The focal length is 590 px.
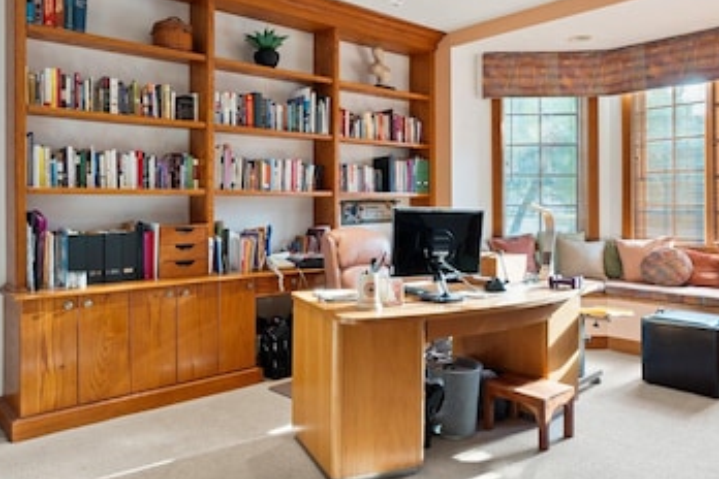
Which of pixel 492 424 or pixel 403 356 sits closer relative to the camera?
pixel 403 356

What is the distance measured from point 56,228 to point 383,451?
2.26 m

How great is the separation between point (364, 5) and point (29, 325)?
3132 millimetres

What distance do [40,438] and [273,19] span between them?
9.98ft

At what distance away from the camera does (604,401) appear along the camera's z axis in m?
3.79

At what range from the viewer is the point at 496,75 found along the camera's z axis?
5356 mm

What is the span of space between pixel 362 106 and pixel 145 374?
9.09 ft

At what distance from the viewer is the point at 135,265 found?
3477 millimetres

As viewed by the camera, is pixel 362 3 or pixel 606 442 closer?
pixel 606 442

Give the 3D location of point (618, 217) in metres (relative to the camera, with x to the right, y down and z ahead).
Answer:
(2.39, -0.22, 5.59)

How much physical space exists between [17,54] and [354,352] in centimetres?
233

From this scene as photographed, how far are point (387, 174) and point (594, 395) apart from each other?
7.35 feet

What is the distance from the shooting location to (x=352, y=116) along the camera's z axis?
15.4 feet

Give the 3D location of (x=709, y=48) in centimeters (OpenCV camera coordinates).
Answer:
(281, -155, 473)

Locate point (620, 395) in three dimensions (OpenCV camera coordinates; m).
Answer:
(1.63, 0.96, 3.91)

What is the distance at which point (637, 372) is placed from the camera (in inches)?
173

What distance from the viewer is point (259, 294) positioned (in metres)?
4.01

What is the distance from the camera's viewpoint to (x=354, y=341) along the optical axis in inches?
102

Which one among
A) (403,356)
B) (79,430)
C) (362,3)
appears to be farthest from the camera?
(362,3)

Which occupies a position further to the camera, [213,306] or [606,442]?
[213,306]

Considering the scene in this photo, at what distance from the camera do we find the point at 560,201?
5686 millimetres

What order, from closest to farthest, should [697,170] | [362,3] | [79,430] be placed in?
[79,430], [362,3], [697,170]

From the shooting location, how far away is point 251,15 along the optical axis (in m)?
4.14
